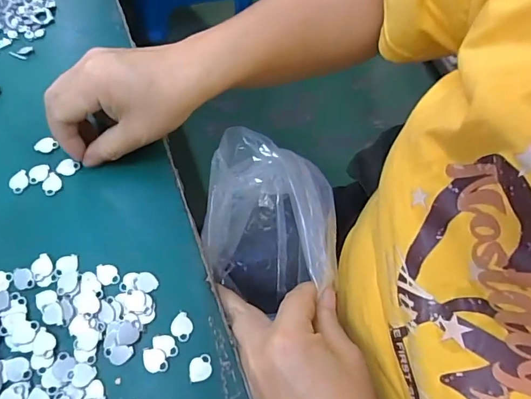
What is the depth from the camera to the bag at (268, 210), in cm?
35.2
